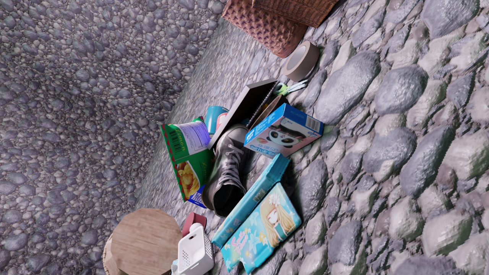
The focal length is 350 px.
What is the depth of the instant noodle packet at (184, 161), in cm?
95.7
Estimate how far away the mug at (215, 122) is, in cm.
126.8
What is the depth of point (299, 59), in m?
0.80
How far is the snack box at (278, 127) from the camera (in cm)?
68.4
